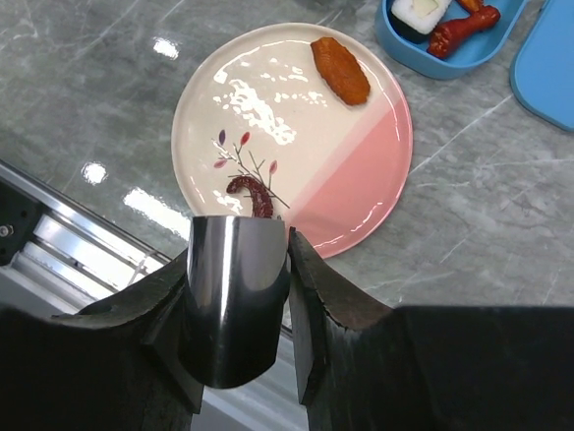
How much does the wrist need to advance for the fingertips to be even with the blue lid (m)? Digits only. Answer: 0.215
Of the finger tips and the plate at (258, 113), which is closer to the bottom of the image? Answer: the finger tips
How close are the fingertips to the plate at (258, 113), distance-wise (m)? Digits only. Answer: 0.215
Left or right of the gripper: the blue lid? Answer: right
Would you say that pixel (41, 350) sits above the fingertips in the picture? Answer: no
